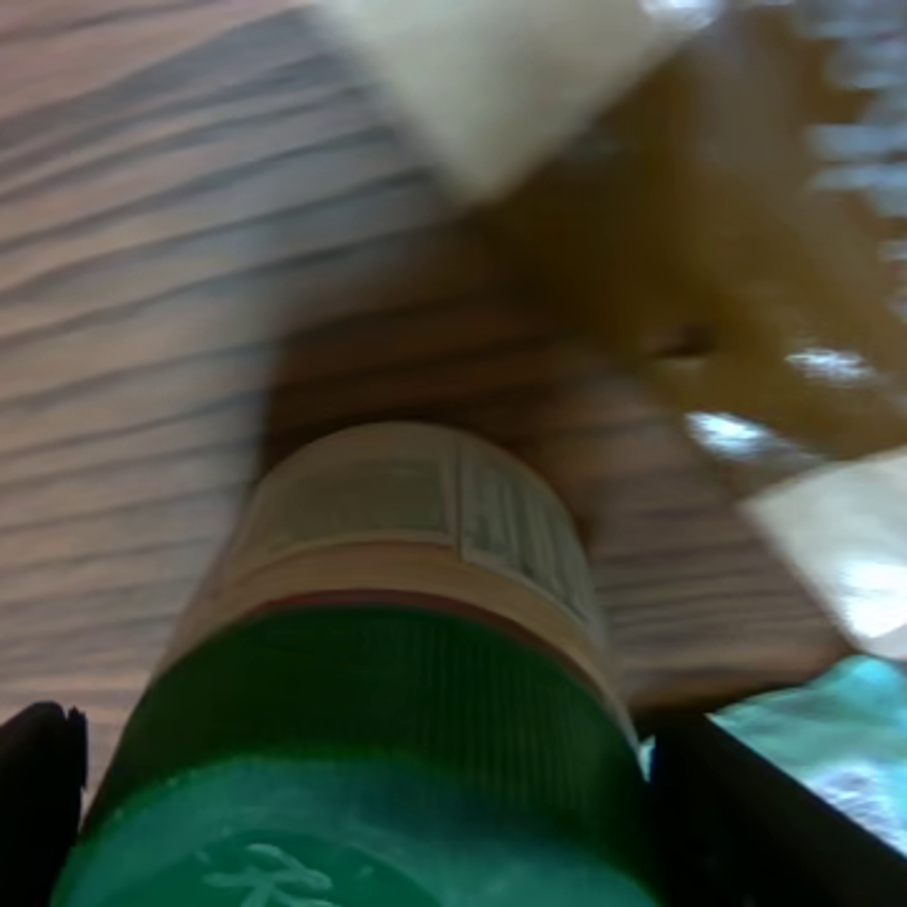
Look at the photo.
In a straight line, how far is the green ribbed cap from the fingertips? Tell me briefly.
Straight-line range from the fingertips to the green ribbed cap: 2.9 centimeters.
